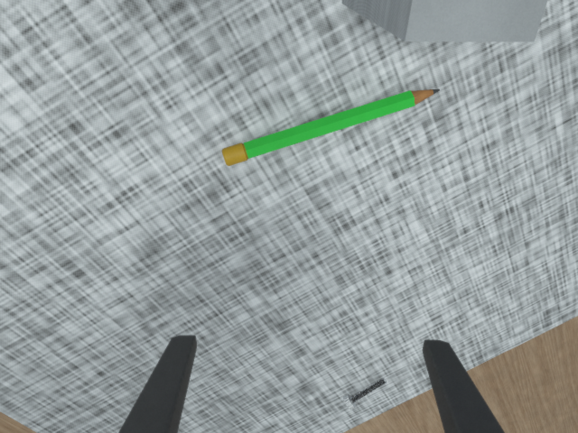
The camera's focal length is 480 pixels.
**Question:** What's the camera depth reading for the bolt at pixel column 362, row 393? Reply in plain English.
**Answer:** From the viewpoint of this photo, the bolt at pixel column 362, row 393 is 0.403m away.

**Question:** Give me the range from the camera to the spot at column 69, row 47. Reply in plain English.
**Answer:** In camera coordinates, the spot at column 69, row 47 has a depth of 0.217m.

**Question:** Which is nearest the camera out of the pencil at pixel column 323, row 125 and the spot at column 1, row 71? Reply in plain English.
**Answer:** The pencil at pixel column 323, row 125 and the spot at column 1, row 71 differ in depth, and the closer of them is the spot at column 1, row 71.

